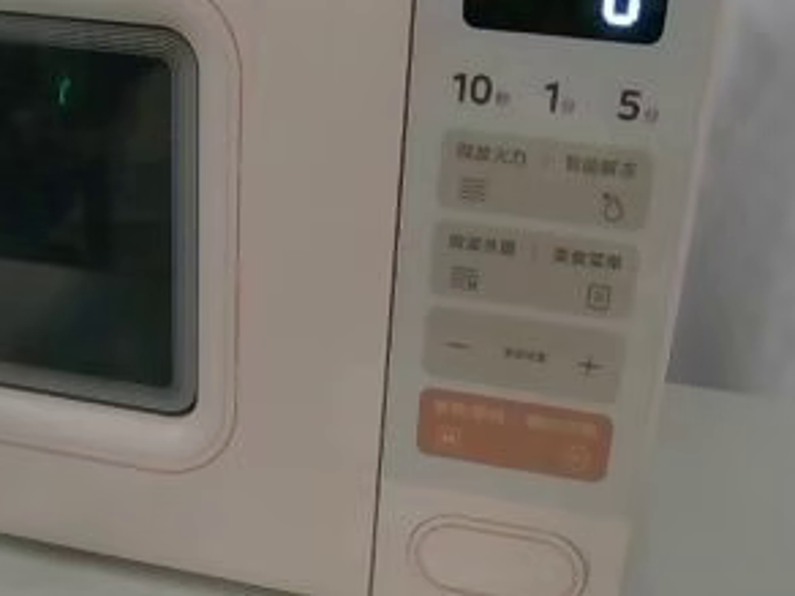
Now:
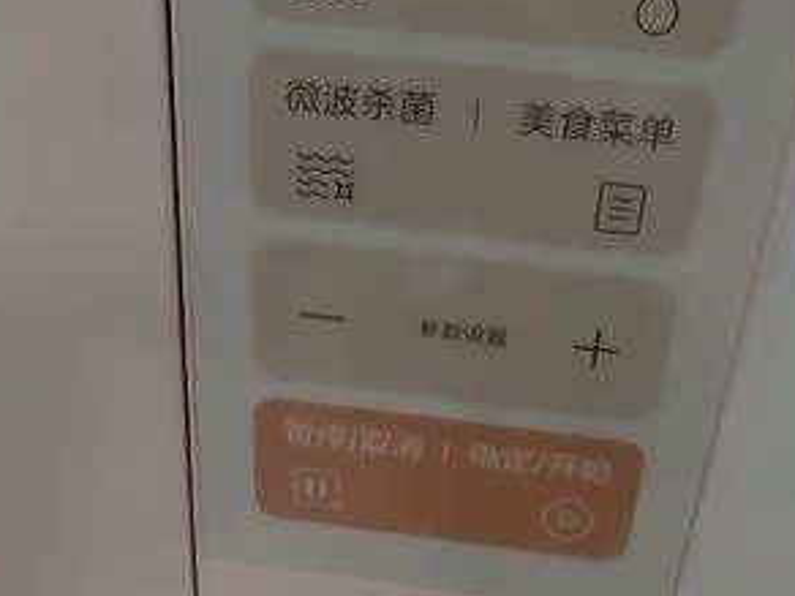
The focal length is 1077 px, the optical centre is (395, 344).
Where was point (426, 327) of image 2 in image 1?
[507, 352]
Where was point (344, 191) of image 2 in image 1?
[472, 285]
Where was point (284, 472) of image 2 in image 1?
[432, 428]
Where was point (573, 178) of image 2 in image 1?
[577, 282]
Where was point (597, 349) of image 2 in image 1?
[589, 366]
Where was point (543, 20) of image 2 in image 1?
[564, 213]
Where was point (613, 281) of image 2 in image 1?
[596, 332]
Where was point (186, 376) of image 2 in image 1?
[387, 376]
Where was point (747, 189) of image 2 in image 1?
[655, 289]
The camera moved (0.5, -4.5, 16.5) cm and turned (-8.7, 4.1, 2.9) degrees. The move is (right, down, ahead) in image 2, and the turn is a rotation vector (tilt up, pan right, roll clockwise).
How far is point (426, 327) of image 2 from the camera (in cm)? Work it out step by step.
Same point in image 1: (507, 352)
Lens distortion: small
Without the rotation = (507, 352) rotated by (8.7, -4.1, -2.9) degrees = (426, 184)
Shift in y = 184 - 327 = -143 px
Pixels from centre = 184 - 344 = -160 px
Depth = (focal length * move down - pixels from centre * move ahead) / shift = (1077 * (-4.5) - (-160) * 16.5) / (-143) = (-4846.5 - (-2640)) / (-143) = -2206.5 / (-143) = 15.4 cm
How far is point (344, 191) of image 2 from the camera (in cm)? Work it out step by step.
Same point in image 1: (472, 285)
Lens distortion: small
Without the rotation = (472, 285) rotated by (8.7, -4.1, -2.9) degrees = (388, 117)
Shift in y = 117 - 191 = -74 px
Pixels from centre = 117 - 344 = -227 px
Depth = (focal length * move down - pixels from centre * move ahead) / shift = (1077 * (-4.5) - (-227) * 16.5) / (-74) = (-4846.5 - (-3745.5)) / (-74) = -1101 / (-74) = 14.9 cm
